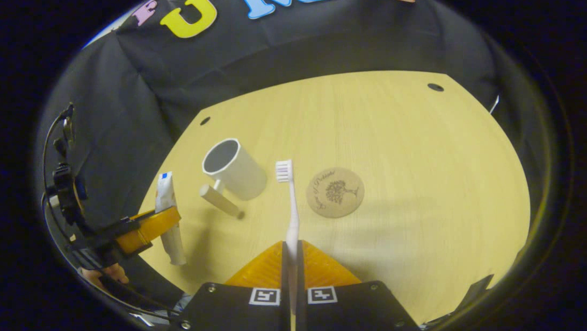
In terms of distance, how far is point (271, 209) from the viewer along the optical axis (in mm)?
271

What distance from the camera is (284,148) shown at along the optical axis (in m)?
0.365

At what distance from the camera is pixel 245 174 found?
253 mm

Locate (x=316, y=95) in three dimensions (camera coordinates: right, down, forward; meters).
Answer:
(0.072, -0.248, 0.496)

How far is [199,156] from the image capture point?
1.572 feet

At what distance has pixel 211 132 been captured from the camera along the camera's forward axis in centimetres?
56.3

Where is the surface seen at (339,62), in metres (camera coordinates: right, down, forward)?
(0.166, -0.420, 0.501)

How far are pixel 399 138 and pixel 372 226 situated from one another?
0.657 feet

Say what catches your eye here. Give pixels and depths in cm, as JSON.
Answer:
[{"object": "cup", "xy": [234, 168], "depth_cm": 23.3}, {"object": "white toothbrush", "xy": [294, 227], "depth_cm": 14.5}, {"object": "round cork coaster", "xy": [335, 192], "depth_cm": 25.5}, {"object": "tube", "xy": [172, 244], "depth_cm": 18.4}]

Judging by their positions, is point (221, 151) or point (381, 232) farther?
point (221, 151)

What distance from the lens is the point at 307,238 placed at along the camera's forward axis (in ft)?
0.726

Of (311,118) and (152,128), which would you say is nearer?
(311,118)

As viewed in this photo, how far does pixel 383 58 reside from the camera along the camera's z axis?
1.375 feet

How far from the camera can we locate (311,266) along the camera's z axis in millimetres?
97

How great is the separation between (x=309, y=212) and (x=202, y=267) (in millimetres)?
228

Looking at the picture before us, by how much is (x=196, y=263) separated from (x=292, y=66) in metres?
0.753

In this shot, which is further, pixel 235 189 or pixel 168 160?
pixel 168 160

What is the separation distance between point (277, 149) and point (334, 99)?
0.796ft
